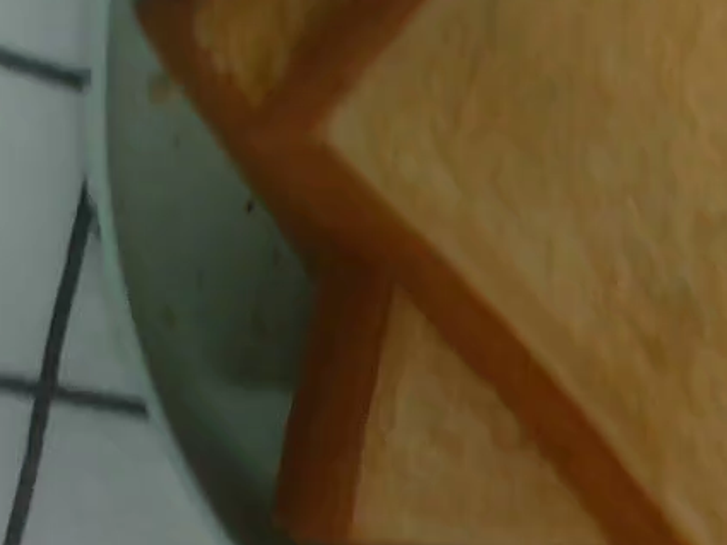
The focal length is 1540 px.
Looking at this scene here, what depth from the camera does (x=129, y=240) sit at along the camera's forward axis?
20.8 cm

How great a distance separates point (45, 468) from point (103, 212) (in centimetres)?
3.7

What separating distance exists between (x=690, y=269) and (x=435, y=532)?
48 millimetres

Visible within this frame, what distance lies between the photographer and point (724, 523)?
8.58 inches

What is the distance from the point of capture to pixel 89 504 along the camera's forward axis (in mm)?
217

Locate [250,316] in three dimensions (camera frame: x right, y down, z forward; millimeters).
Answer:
(-16, 6, 222)

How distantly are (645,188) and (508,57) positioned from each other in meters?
0.03

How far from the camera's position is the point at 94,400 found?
0.22 metres

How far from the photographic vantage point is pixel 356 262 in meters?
0.20

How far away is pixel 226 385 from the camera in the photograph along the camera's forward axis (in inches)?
8.65

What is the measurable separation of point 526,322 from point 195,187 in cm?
5.0

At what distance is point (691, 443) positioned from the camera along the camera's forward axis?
21.4 centimetres

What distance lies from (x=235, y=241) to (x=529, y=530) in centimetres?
5.6

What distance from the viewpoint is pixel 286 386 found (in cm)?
22.5

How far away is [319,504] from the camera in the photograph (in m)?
0.20

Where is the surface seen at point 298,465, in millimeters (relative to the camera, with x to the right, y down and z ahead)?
(-8, 25, 205)

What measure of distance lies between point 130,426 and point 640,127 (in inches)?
3.17

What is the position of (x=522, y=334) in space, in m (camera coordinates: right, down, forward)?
(0.019, 0.008, 0.197)
